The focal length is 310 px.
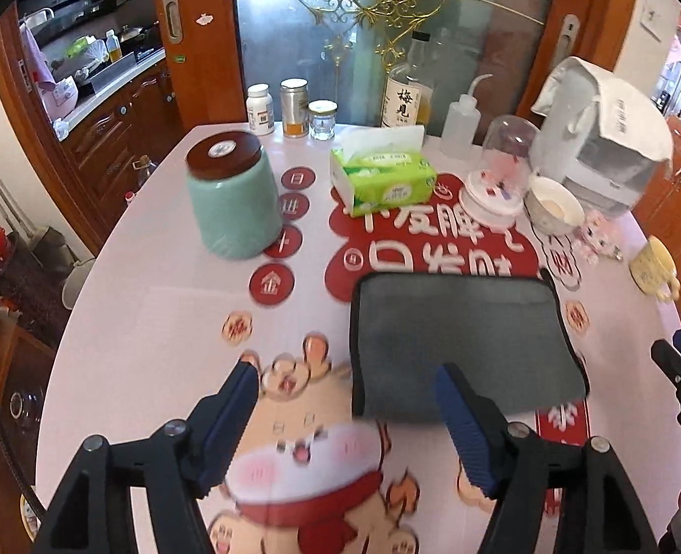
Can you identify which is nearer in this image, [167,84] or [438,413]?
[438,413]

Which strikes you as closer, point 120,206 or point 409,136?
point 409,136

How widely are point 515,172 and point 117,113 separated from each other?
1577 mm

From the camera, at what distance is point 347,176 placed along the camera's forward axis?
0.399 m

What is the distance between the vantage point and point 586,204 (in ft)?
1.559

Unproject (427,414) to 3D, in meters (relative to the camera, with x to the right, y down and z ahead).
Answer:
(0.086, 0.135, 0.272)

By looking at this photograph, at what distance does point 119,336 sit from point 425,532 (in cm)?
42.2

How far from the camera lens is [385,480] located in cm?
25.0

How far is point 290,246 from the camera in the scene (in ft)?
1.327

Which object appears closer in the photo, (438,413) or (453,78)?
(438,413)

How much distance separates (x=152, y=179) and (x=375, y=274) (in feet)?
1.516

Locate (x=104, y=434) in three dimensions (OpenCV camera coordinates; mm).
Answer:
(-281, 183, 246)

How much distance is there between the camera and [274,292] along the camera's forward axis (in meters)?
0.365

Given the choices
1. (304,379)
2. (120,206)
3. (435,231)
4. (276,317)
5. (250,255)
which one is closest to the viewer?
(304,379)

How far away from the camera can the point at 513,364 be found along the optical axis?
11.95 inches

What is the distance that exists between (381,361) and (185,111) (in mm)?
719

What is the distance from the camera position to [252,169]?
1.000ft

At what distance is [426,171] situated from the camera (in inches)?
16.28

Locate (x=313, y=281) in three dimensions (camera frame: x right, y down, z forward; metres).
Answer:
(-0.033, 0.006, 0.375)

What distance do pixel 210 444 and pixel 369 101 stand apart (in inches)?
25.93

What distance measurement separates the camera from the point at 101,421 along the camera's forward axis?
0.254 m

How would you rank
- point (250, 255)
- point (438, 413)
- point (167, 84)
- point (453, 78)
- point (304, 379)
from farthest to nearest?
point (167, 84)
point (453, 78)
point (250, 255)
point (304, 379)
point (438, 413)

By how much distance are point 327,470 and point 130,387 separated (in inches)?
9.69
